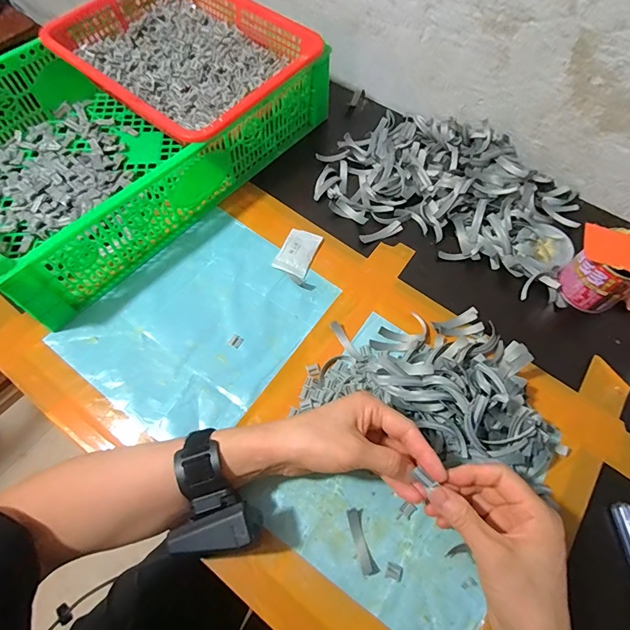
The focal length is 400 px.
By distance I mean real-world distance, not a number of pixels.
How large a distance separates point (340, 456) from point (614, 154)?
48.1 centimetres

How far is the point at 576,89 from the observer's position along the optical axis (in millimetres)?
453

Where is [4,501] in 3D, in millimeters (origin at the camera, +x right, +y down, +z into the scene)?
(-234, 141, 303)

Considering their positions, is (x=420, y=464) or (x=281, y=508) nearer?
(x=420, y=464)

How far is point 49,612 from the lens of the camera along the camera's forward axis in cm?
56.0

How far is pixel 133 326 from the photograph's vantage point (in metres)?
0.429

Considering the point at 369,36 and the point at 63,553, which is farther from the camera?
the point at 369,36

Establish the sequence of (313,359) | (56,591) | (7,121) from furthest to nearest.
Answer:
(56,591) → (7,121) → (313,359)

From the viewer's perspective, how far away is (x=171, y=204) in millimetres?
468

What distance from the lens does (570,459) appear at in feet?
1.263

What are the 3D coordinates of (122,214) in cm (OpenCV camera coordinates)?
(-19.7, -10.3, 41.0)

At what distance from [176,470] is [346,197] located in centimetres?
37.5

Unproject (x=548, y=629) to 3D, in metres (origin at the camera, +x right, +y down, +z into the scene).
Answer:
(0.151, 0.203, 0.259)

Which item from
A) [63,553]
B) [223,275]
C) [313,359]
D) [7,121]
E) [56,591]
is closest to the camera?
[63,553]

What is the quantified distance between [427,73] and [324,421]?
49.0 centimetres

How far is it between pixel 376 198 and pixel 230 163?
0.191 metres

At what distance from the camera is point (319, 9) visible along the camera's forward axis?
0.564 meters

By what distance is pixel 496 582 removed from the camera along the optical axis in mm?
273

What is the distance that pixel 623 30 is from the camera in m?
0.394

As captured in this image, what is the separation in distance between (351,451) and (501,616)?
14.4cm

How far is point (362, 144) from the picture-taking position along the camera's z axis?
572 millimetres

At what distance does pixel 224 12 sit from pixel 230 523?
63.4 centimetres

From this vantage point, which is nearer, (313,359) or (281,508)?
(281,508)
